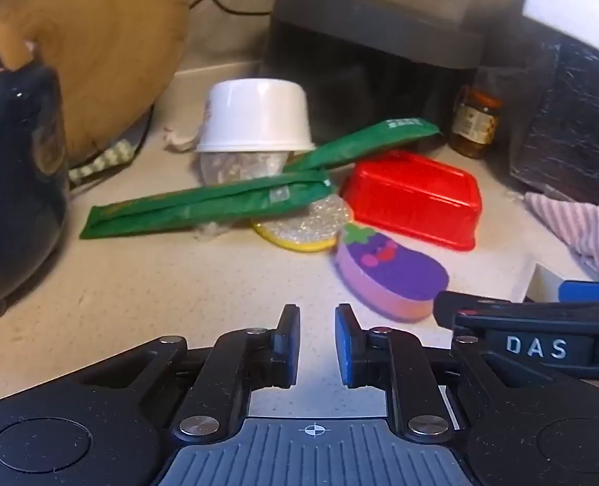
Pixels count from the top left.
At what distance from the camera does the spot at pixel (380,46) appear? Around 44.3 cm.
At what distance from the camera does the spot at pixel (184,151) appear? Around 51.6 cm.
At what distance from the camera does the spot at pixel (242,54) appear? Around 69.5 cm.
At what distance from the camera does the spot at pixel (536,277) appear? Around 42.5 cm.
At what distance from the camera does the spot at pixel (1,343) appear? Around 24.3 cm.
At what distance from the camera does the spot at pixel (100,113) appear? Around 42.3 cm.
